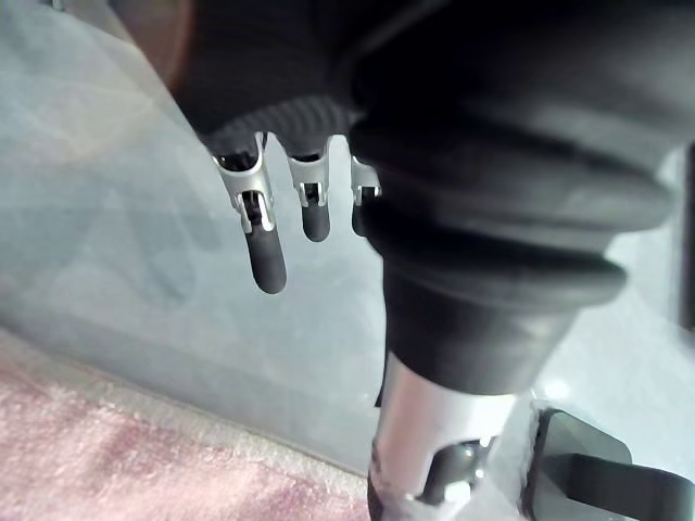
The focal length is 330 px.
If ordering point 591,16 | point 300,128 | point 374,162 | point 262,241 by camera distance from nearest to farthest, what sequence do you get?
1. point 591,16
2. point 374,162
3. point 300,128
4. point 262,241

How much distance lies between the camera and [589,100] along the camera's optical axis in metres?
0.05

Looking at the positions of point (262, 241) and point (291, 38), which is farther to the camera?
point (262, 241)

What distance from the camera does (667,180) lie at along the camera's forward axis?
451 mm

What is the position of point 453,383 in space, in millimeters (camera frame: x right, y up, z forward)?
(19, -21, 63)

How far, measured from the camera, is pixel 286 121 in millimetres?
77

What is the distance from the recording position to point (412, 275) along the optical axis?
0.06 metres

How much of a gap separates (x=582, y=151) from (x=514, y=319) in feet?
0.09

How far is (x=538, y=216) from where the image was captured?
0.05 meters

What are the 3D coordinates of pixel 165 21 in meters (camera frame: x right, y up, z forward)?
(-0.035, 0.047, 0.061)

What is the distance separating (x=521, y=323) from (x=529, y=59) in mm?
40

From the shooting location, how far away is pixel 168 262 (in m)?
0.15

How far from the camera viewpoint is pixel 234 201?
0.432ft

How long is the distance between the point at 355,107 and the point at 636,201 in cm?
4.8

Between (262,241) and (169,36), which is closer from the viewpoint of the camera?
(169,36)

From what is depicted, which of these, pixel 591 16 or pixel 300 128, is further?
pixel 300 128

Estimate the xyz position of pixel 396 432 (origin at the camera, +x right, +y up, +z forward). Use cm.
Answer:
(0.9, -3.6, 7.4)

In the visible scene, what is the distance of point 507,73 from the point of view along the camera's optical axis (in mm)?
44

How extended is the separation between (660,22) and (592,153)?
0.02 metres

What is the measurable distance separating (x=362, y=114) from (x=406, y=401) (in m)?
0.06

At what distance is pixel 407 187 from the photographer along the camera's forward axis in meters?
0.05

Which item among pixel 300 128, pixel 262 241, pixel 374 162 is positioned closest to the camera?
pixel 374 162

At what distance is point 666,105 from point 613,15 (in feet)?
0.06
